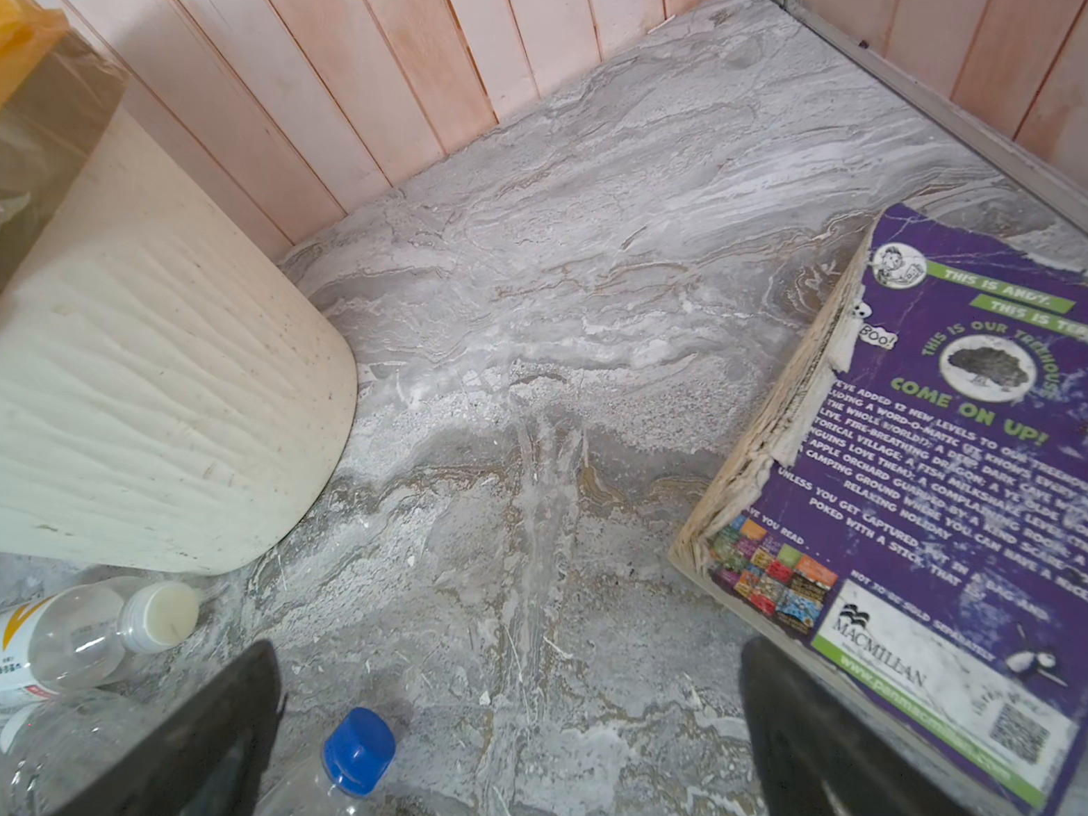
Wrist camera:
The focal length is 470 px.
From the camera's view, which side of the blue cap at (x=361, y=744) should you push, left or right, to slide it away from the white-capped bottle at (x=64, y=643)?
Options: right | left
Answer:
left
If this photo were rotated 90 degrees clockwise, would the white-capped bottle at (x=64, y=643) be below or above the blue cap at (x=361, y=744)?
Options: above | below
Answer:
above
